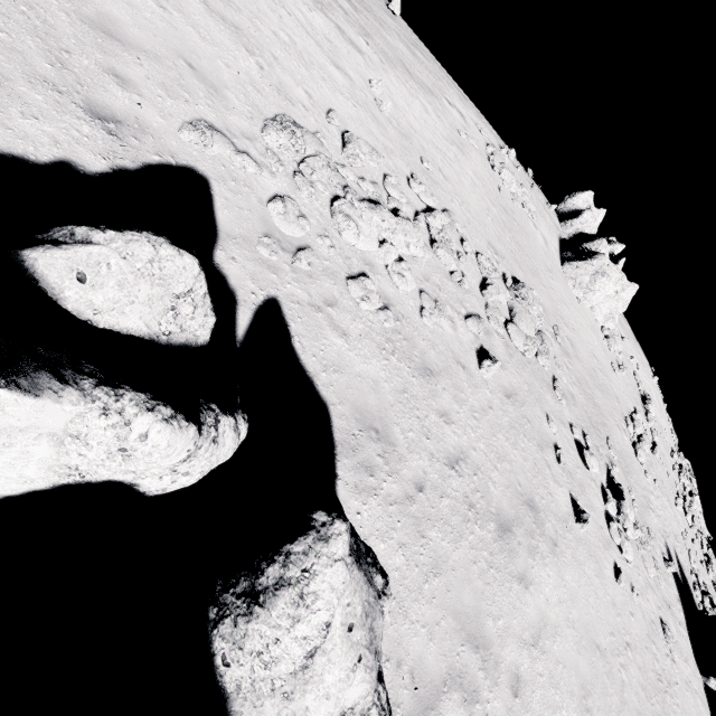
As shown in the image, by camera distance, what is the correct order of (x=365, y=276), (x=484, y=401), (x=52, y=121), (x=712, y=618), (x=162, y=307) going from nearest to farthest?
(x=162, y=307) → (x=52, y=121) → (x=365, y=276) → (x=484, y=401) → (x=712, y=618)

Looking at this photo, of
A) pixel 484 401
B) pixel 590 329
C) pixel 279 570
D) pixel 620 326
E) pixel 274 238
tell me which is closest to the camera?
pixel 279 570

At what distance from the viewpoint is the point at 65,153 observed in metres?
5.08

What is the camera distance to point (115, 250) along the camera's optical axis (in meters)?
2.78

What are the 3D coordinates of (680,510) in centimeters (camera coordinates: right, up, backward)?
(2178, -1030, -2416)

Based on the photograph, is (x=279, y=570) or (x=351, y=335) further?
(x=351, y=335)

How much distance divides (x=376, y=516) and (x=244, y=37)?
1225 cm

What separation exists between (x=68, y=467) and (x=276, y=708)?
7.75 ft

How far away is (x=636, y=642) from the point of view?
11.6 meters

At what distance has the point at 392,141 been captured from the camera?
42.7 feet

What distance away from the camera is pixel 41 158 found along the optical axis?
4844mm

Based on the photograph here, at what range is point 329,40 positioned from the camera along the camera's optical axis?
1305 cm

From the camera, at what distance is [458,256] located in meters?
12.7

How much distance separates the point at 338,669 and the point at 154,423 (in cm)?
230

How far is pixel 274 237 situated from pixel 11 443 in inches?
228

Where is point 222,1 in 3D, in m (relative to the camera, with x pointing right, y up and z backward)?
(-3.63, 9.51, -9.55)

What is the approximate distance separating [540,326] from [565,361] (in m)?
2.72

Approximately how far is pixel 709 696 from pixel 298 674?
72.3 ft

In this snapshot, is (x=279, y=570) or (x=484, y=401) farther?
(x=484, y=401)

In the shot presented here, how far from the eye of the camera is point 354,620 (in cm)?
296

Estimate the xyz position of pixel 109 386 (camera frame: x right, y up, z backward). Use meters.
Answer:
(-1.66, -0.19, -2.39)

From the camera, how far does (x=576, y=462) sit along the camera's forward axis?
1338 cm

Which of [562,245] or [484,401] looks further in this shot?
[562,245]
